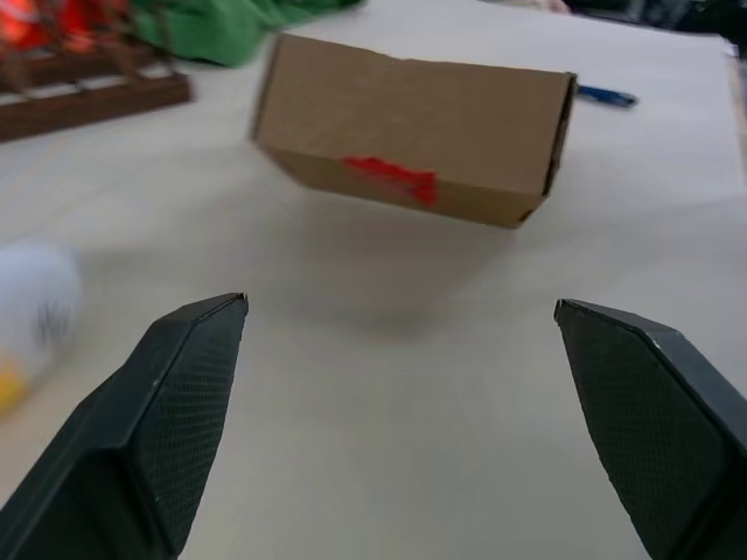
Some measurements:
For the box, is its width over 6 cm? (Y/N)
Y
From end to end, how long is the box?
14.4 cm
i need the depth for the red tape
22.6 cm
How far does the camera sit from the box?
21.3 cm
